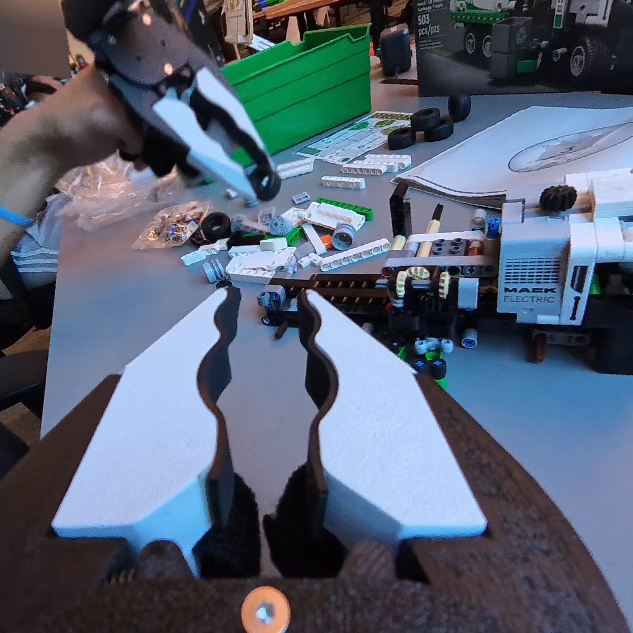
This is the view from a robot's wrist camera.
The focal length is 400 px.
Input: Is it pixel (295,62) or pixel (590,486) that's farther from the camera?
A) pixel (590,486) B) pixel (295,62)
Output: B)
Input: If you stretched a string from pixel (593,397) straight to pixel (295,62), how long would it be?
A) 64 mm B) 128 mm C) 510 mm D) 255 mm
Output: C)
Input: Depth of pixel (473,305) from the viewer?
A) 137 mm B) 95 mm C) 284 mm D) 197 mm
Output: D)
Input: Is pixel (593,397) or is pixel (278,135) the farther one from the camera?
A) pixel (278,135) B) pixel (593,397)
Output: A)
Input: What is the depth value of pixel (85,549)?
A) 55 mm B) 259 mm C) 120 mm
Output: A)
